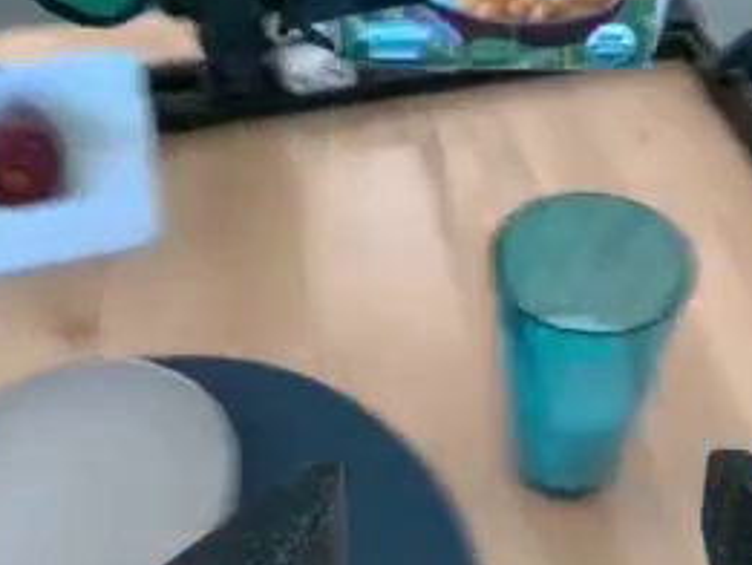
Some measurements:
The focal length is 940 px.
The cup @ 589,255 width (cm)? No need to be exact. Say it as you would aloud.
seven centimetres
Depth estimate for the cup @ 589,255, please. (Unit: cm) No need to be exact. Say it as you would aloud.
forty-four centimetres
